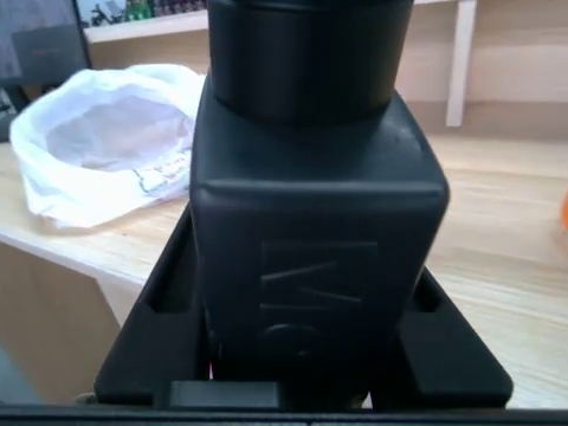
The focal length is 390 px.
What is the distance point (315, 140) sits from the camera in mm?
61

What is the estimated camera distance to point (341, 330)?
0.236 ft

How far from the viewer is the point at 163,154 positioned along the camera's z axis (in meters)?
0.626

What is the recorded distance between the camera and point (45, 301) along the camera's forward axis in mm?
1082

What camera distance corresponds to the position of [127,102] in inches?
24.44

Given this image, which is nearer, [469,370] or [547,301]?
[469,370]

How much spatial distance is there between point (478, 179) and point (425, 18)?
290 mm

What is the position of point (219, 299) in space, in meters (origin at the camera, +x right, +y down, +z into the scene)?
(-0.011, 0.015, 0.066)

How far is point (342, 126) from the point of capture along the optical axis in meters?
0.065

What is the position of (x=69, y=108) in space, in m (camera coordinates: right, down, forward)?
(-0.329, -0.160, 0.566)

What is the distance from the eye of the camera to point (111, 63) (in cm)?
90.6

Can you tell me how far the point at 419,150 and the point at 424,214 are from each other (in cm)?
1.1

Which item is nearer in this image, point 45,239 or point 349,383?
point 349,383

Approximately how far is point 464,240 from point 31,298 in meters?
1.113

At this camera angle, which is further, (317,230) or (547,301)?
(547,301)

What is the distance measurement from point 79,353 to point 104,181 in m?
1.000

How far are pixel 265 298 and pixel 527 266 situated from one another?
1.072 ft

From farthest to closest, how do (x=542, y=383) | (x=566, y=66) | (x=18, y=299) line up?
(x=18, y=299), (x=566, y=66), (x=542, y=383)

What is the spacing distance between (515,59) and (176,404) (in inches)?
25.51

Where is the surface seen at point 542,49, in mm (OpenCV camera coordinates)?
(339, -216, 536)

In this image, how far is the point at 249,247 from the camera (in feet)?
0.192

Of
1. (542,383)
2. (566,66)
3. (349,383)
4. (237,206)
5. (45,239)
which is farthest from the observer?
(566,66)

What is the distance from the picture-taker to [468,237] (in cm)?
36.2
